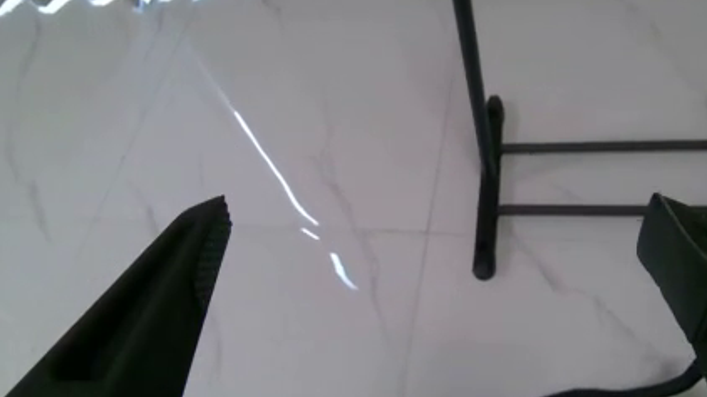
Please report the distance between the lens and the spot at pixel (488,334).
911 mm
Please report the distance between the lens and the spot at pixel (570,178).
1021 mm
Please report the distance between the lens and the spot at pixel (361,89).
1297 mm
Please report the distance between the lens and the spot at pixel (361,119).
1247 mm
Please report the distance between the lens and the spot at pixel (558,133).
1083 mm
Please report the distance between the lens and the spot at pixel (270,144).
1281 mm
